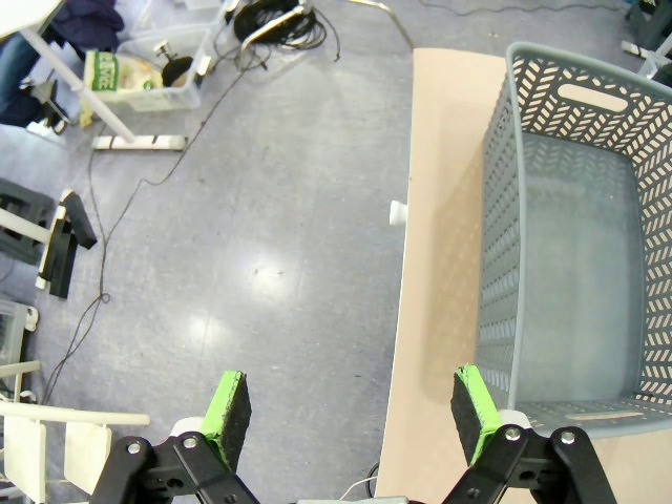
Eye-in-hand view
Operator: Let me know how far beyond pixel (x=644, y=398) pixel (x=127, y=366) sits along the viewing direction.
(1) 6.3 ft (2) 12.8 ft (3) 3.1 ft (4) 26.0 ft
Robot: 3
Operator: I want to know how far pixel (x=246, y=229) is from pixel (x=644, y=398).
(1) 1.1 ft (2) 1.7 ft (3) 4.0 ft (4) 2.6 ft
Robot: 3
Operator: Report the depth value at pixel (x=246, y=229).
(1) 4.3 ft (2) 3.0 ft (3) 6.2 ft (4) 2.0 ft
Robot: 1
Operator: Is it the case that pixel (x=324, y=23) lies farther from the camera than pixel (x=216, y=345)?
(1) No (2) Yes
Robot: 2
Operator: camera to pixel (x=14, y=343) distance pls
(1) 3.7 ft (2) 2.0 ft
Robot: 1
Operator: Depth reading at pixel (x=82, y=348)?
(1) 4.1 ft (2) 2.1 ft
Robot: 1
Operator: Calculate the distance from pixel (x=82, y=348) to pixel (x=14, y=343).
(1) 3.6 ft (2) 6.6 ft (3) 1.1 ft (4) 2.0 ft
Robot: 3
